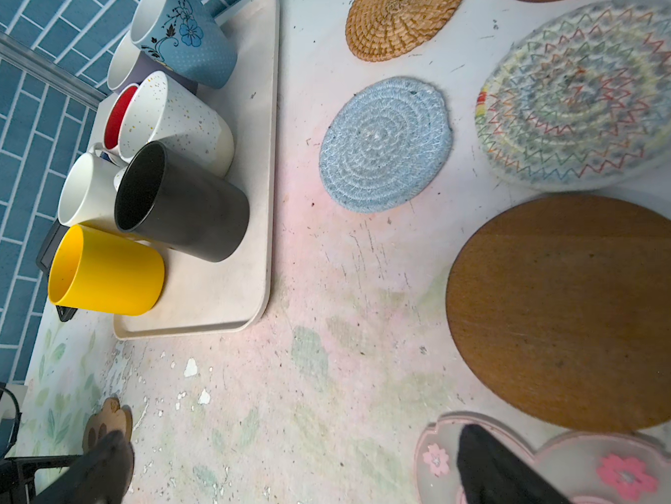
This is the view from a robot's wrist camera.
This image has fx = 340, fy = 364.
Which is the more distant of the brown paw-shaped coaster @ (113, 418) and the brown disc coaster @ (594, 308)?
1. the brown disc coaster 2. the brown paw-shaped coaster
2.
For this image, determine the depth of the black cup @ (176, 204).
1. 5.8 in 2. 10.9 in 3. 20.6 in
2.
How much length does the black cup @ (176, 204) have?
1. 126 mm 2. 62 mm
1.
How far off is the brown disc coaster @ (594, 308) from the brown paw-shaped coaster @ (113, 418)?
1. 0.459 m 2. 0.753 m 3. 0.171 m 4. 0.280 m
1.
